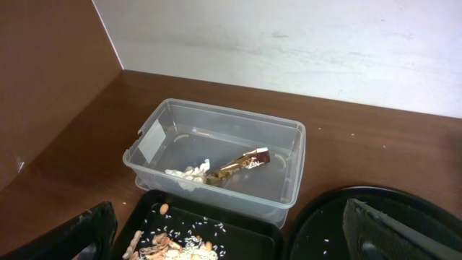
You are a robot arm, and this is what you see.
Compared with the fingertips, the gold-brown wrapper sits off to the side by 49 mm to the right.
To be level with the gold-brown wrapper, the gripper must still advance 352 mm.
